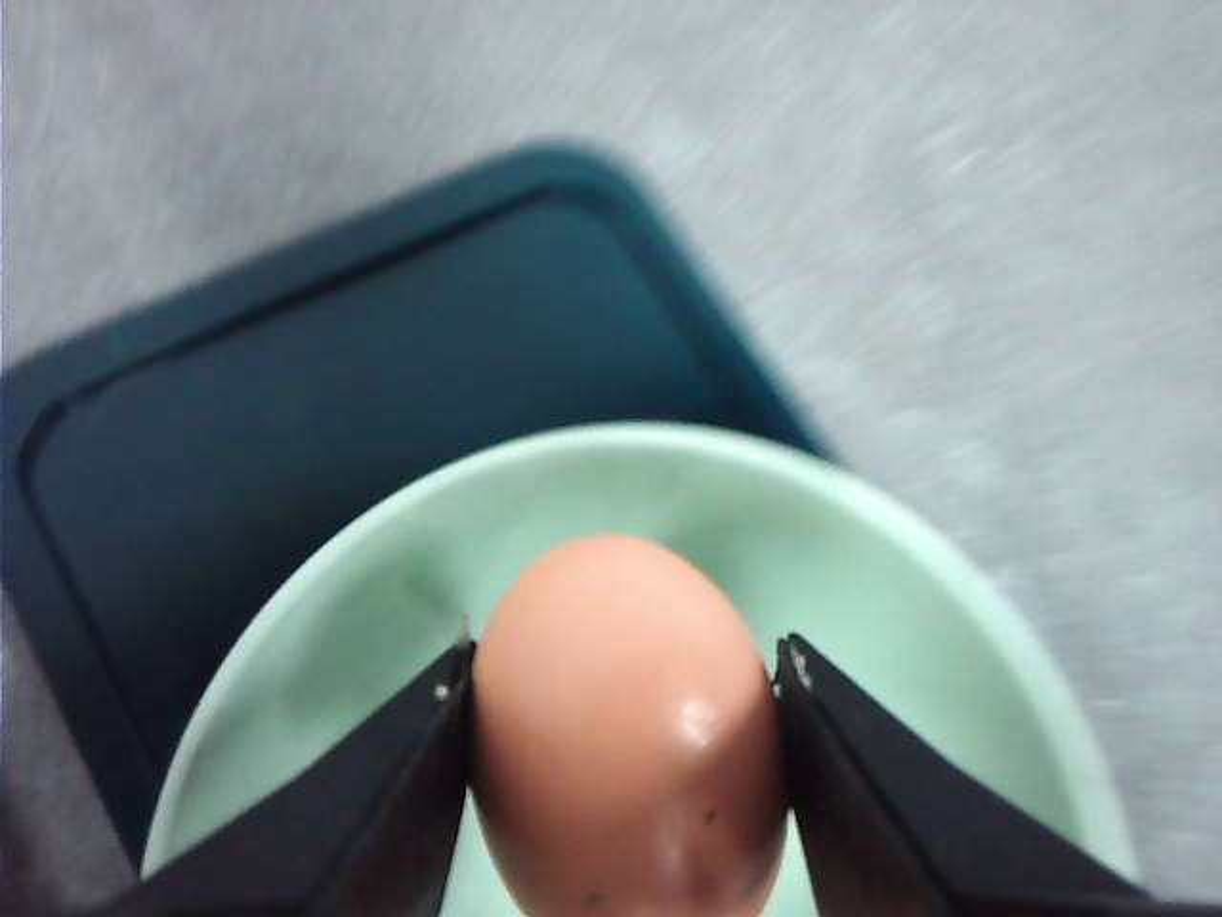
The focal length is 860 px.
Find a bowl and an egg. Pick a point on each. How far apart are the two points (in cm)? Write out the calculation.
Bowl: at (816, 554), depth ≈ 15.0 cm
Egg: at (631, 774), depth ≈ 10.0 cm
Offset across the image ≈ 3.7 cm
Depth offset = 15.0 − 10.0 = 5.0 cm
Distance = √(offset across the image² + depth offset²) = √(3.7² + 5.0²) = 6.2 cm
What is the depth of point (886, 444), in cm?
21.3
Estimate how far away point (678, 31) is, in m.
0.243
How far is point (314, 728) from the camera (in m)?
0.137
